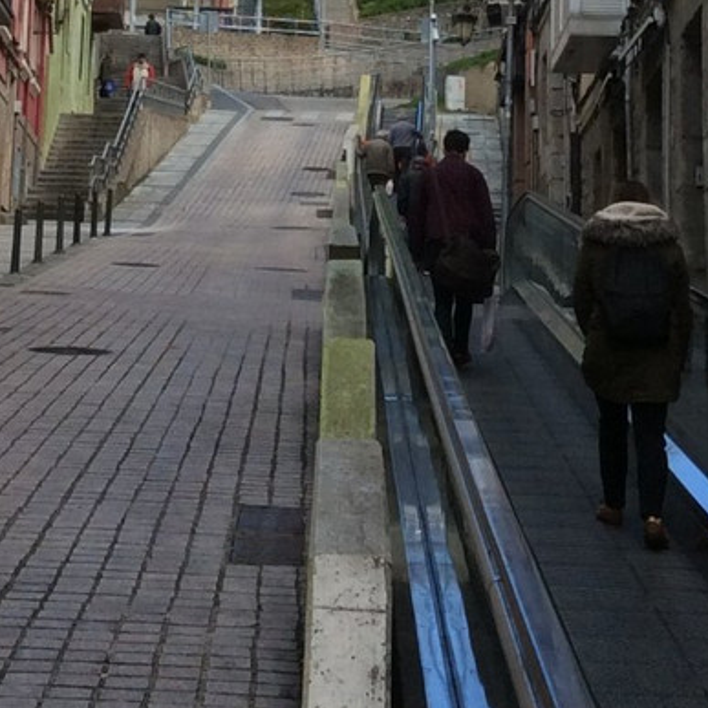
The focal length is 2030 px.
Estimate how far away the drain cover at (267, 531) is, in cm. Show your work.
Opposite edges: (230, 535), (305, 535)
Real span ≈ 31.4 cm
Span in the image = 305 − 230 = 75 px
Depth = focal length × real span ÷ span in the image = 2030 × 31.4 ÷ 75 = 849.9 cm
